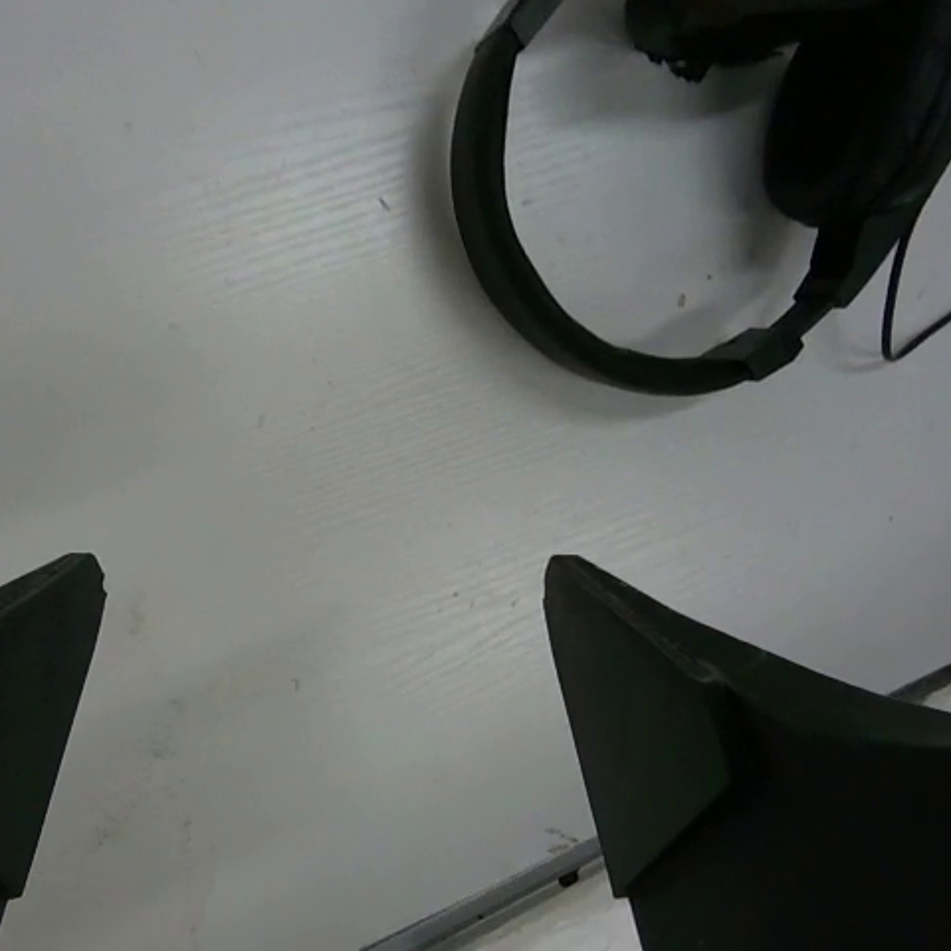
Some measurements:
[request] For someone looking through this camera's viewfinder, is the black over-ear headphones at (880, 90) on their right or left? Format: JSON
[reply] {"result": "right"}
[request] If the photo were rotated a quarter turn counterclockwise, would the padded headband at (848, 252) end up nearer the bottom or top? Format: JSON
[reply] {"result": "top"}
